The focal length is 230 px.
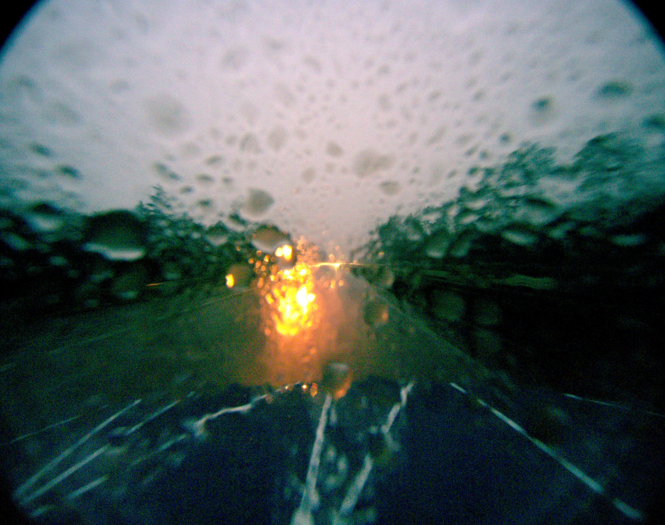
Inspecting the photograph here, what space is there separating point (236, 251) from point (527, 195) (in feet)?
184

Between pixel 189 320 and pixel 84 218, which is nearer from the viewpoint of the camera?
pixel 189 320

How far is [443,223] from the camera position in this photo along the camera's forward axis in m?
65.5

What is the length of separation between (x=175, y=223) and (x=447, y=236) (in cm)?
7992

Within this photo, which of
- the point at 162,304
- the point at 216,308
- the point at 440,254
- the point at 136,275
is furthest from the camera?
the point at 440,254

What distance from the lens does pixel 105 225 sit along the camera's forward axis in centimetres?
2161

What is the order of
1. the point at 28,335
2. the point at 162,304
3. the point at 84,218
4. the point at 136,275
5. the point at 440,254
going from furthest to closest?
the point at 440,254 > the point at 84,218 > the point at 136,275 > the point at 162,304 > the point at 28,335

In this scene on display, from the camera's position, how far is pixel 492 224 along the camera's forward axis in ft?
143

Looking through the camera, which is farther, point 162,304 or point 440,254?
point 440,254

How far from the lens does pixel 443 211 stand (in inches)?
2600

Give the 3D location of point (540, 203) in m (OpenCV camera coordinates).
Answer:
(33.48, -9.99, 37.83)

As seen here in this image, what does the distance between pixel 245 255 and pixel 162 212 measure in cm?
3493

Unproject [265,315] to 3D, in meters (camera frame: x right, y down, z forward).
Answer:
(-2.27, 1.68, 7.78)

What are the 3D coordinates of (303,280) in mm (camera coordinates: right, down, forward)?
(-2578, 1325, 19748)

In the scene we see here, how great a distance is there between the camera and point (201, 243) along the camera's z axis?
204ft

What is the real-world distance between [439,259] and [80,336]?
70647mm

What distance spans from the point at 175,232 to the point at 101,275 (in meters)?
54.9

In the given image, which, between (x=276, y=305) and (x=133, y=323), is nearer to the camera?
(x=133, y=323)

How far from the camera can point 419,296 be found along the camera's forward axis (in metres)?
9.45

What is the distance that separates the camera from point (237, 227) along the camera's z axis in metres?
50.3

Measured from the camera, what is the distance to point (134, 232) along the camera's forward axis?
34.6m

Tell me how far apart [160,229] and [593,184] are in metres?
93.4

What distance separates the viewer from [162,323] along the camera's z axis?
7.20 m
